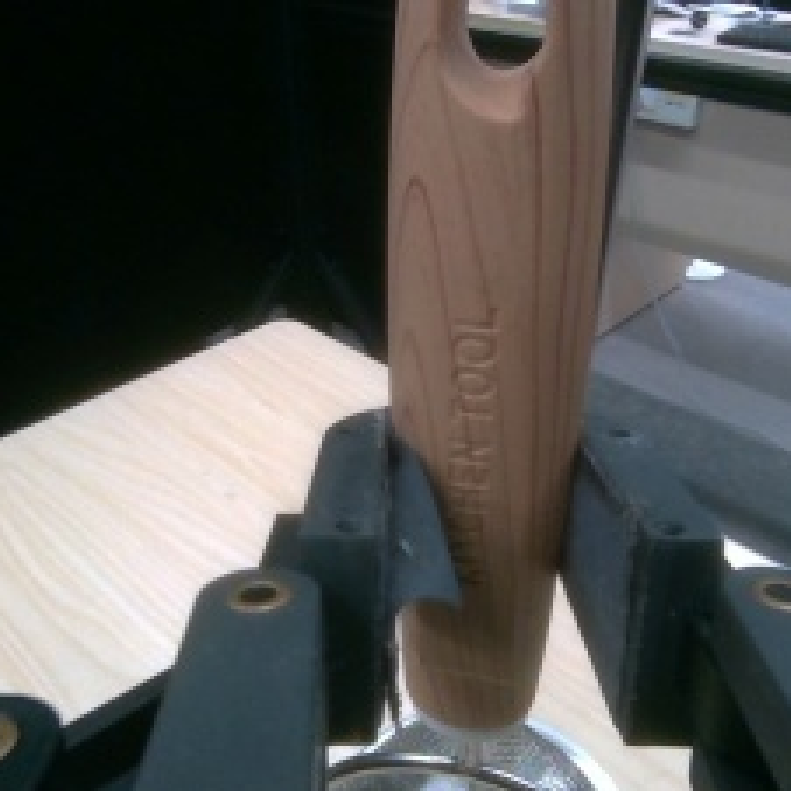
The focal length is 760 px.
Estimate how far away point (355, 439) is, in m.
0.095
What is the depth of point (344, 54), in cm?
152.4
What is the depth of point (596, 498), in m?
0.087
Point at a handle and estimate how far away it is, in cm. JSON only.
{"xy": [502, 131], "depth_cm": 7.6}
